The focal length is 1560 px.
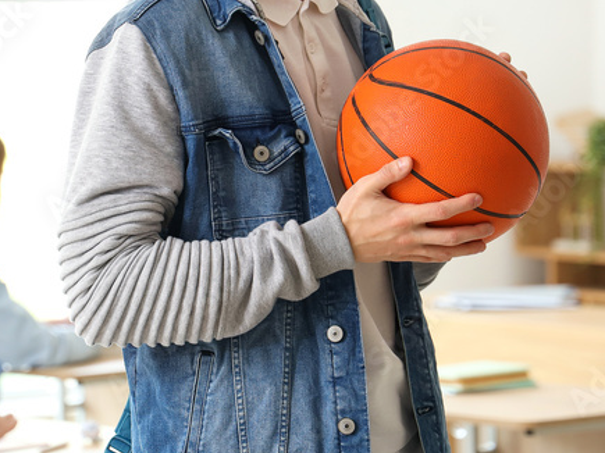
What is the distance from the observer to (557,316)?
533 cm

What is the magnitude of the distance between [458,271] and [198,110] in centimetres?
499

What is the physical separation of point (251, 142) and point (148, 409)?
0.31m

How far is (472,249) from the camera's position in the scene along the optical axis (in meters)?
1.70

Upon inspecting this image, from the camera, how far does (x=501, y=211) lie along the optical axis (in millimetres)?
1696

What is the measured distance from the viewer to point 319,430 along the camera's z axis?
5.38 ft

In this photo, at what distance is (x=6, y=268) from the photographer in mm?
5984

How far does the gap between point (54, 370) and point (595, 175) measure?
2783mm

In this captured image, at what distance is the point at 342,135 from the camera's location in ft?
5.61

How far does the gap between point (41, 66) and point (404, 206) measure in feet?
15.0

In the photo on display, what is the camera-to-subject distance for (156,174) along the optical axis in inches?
63.0

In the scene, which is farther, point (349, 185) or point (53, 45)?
point (53, 45)

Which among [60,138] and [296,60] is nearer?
[296,60]

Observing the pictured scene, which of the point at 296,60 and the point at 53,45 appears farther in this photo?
the point at 53,45

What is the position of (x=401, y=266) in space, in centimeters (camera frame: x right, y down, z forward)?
(11, 4, 178)

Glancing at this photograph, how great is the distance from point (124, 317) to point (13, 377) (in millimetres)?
4499

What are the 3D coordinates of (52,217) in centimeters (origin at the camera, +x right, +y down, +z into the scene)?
(-98, -3, 608)

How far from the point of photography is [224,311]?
1.57 m

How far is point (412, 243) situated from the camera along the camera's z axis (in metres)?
1.61

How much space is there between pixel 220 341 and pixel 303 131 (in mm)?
243

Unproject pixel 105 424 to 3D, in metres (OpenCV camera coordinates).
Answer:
(-0.58, 0.58, 4.61)
